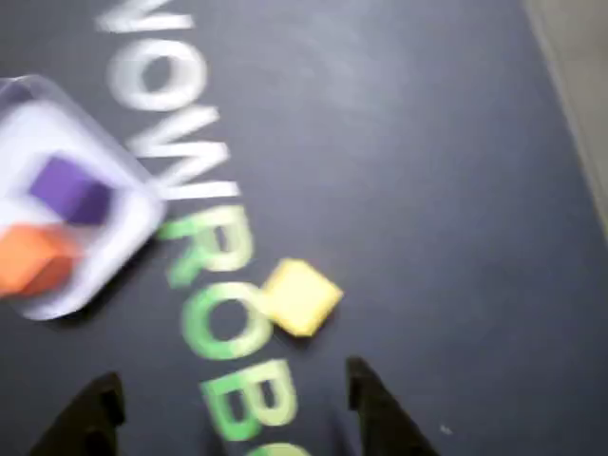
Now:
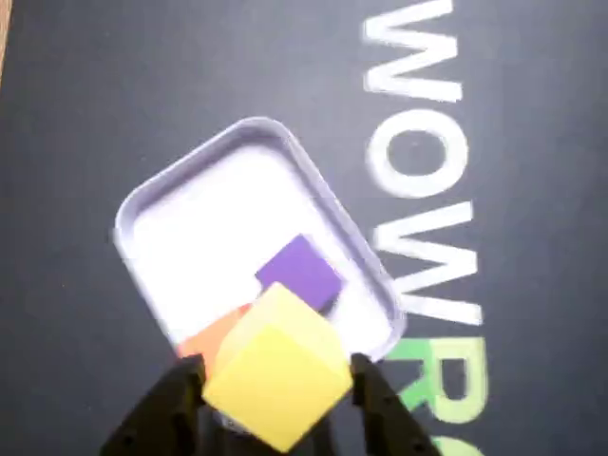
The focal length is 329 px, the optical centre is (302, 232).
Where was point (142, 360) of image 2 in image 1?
out of view
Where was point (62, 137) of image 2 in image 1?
out of view
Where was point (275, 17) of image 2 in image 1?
out of view
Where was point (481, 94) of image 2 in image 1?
out of view
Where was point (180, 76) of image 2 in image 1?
out of view
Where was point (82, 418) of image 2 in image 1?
out of view
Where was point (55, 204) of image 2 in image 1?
out of view
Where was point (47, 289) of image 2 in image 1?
out of view
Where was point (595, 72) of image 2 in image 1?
out of view
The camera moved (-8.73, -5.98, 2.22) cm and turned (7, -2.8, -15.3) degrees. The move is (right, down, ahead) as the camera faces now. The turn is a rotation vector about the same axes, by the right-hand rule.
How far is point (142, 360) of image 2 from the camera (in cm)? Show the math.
In image 1: out of view, so can't triangulate
Depth by eye ≈ 15.9 cm
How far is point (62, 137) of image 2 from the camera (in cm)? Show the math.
In image 1: out of view, so can't triangulate
Depth by eye ≈ 17.5 cm
